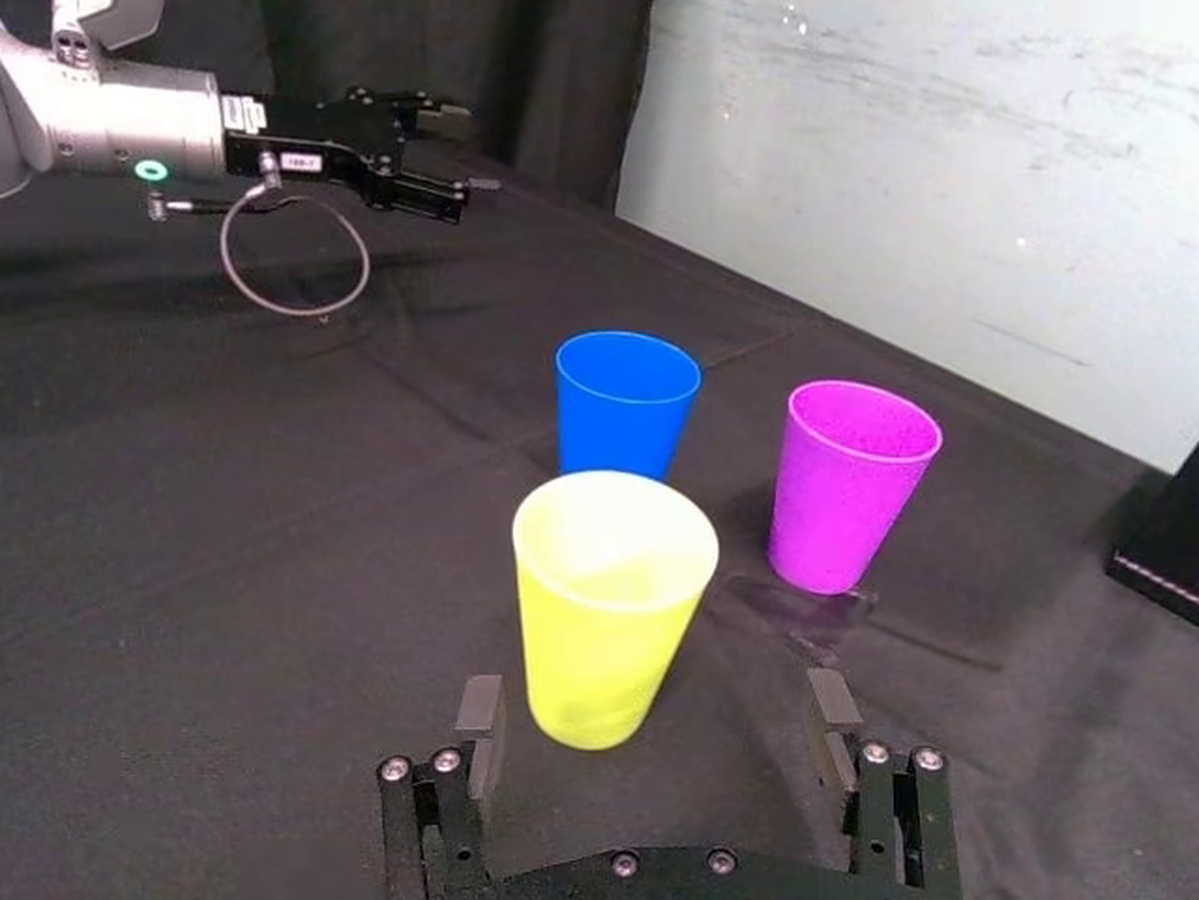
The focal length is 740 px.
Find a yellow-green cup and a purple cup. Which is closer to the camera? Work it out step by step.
Yellow-green cup: pixel (619, 554), depth ≈ 26.6 cm
Purple cup: pixel (858, 495), depth ≈ 29.5 cm
Compare the depths: 26.6 < 29.5
Closer: yellow-green cup
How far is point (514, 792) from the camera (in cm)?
24.2
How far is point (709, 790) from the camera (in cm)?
25.1
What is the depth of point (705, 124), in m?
0.963
